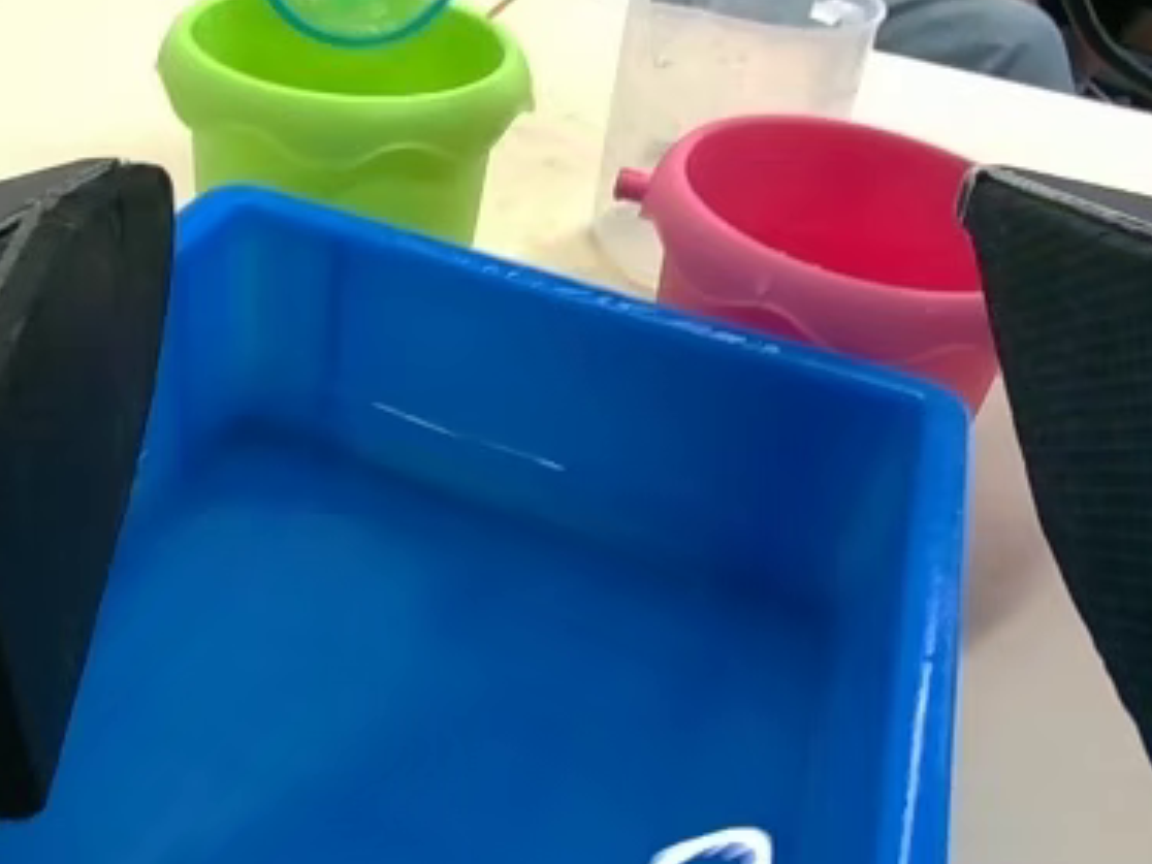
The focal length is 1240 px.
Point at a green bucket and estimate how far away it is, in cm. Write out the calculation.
Location: (385, 128)
Edges: (158, 63), (500, 134)
Size in the image = √((500 - 158)² + (134 - 63)²) = 349 px
Real size ≈ 10.5 cm
Distance from the camera = focal length × real size / size in the image = 1240 × 10.5 / 349 = 37.3 cm
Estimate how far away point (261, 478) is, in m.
0.34
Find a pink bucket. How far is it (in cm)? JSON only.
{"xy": [803, 227], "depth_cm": 40.0}
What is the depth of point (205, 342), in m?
0.33
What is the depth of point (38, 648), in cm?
7.0
